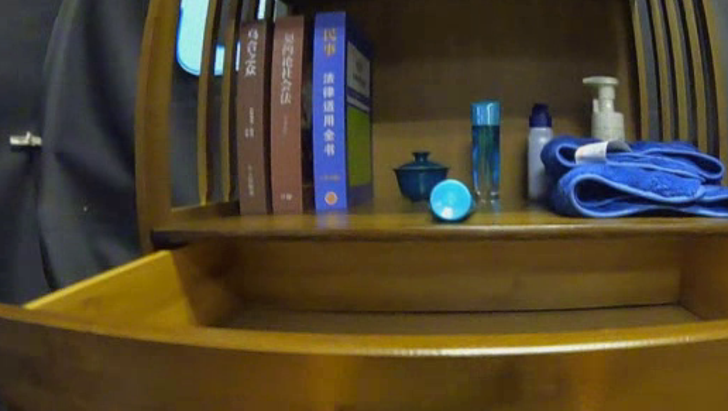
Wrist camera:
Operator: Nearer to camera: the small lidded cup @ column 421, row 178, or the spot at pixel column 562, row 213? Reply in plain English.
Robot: It's the spot at pixel column 562, row 213.
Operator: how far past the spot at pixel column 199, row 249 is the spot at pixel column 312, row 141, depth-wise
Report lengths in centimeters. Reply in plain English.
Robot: Something like 14.8 cm.
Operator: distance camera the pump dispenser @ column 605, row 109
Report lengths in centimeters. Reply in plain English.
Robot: 51.6 cm or so.
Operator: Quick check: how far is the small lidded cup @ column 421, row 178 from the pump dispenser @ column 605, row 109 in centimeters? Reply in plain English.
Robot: About 25.7 cm, straight-line.
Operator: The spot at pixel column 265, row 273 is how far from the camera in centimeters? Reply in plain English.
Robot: It's 46.9 cm away.
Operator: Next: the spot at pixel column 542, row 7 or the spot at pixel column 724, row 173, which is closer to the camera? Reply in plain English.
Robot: Should be the spot at pixel column 724, row 173.
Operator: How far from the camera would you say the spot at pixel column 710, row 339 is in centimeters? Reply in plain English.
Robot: Depth: 11.8 cm.
